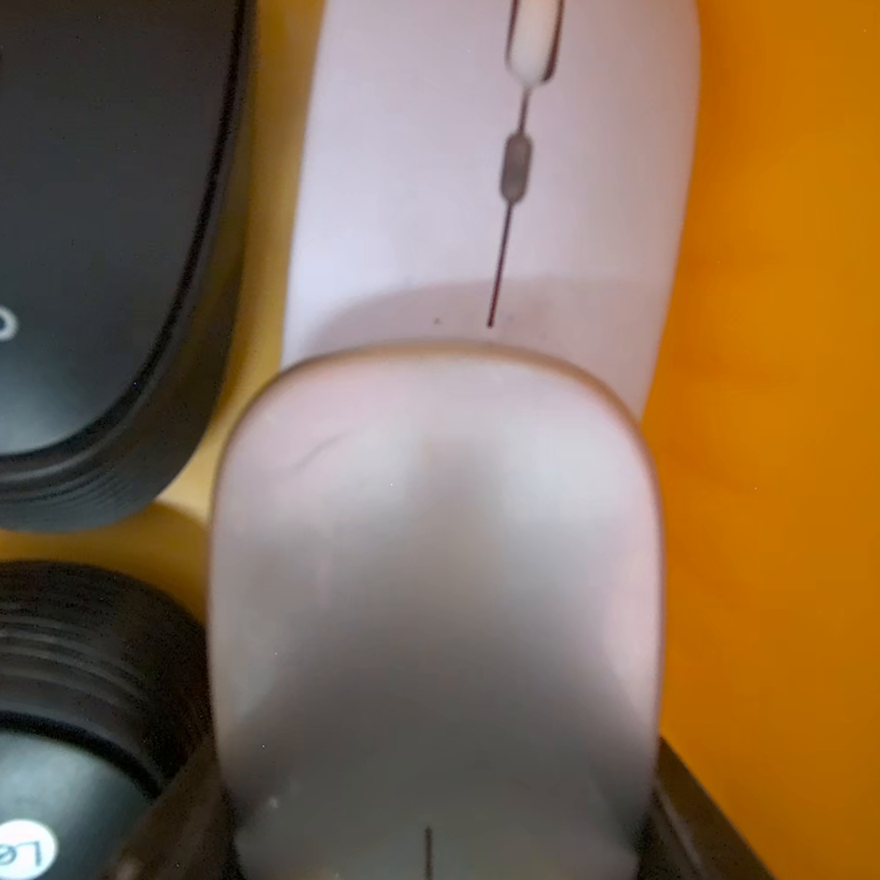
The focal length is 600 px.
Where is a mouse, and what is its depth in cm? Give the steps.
Location: (507, 62)
Endpoints: (309, 111), (692, 164)
Apparent span = √((692 - 309)² + (164 - 111)²) = 387 px
Real span ≈ 5.4 cm
Distance = focal length × real span / apparent span = 600 × 5.4 / 387 = 8.4 cm
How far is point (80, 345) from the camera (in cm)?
7.9
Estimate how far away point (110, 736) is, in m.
0.090
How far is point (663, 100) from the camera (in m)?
0.085
